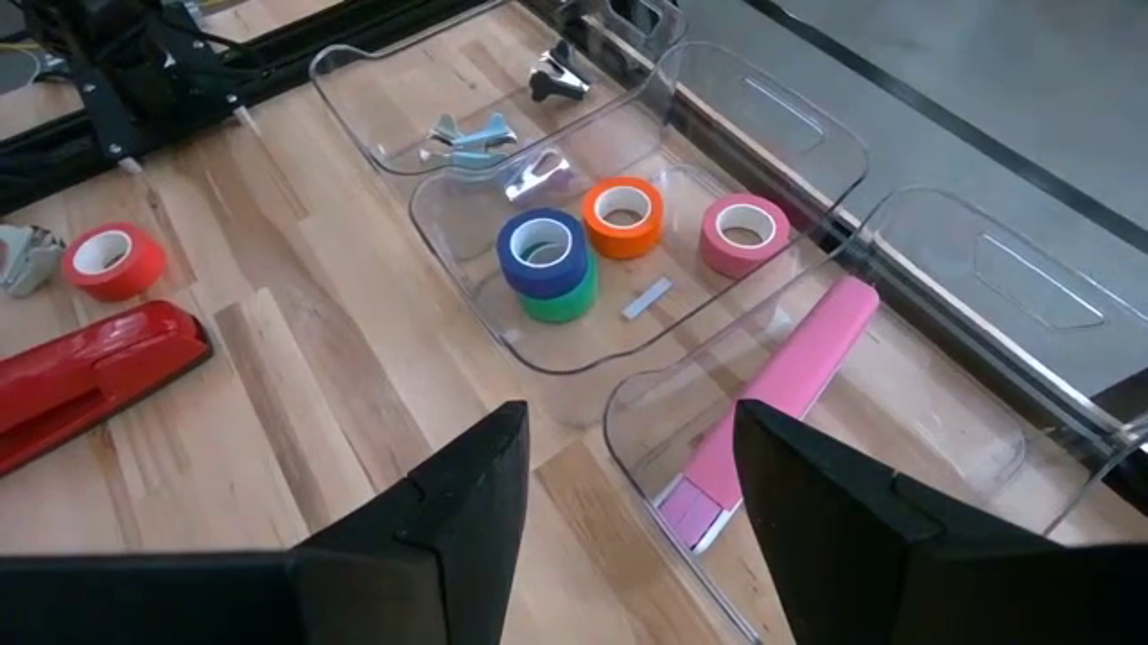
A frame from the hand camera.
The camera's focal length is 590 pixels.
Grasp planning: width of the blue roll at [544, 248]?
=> approximately 6 cm
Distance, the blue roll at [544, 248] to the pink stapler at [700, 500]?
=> approximately 20 cm
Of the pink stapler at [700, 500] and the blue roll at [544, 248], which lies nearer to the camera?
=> the pink stapler
